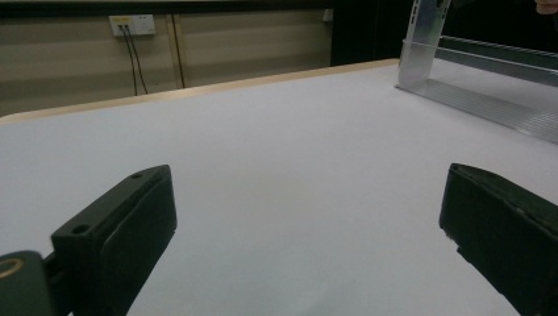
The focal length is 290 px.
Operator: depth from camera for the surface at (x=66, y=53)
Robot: 114.1 centimetres
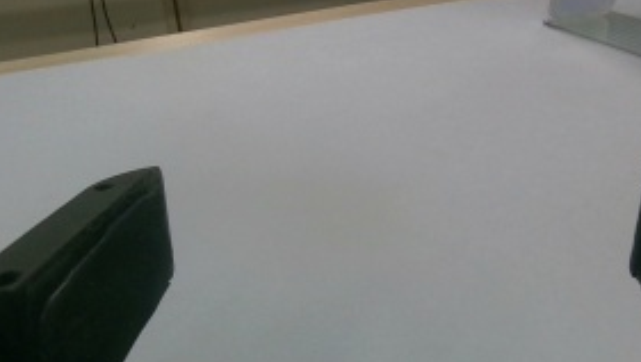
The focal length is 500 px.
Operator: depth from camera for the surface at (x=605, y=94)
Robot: 33.0 centimetres
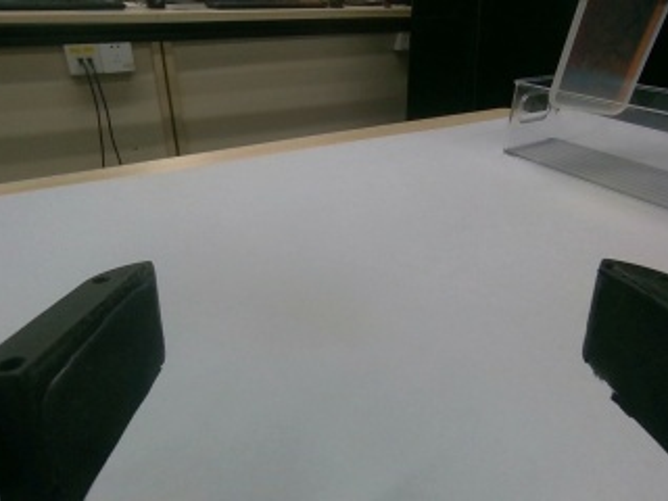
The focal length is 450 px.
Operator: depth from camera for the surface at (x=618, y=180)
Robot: 40.5 centimetres
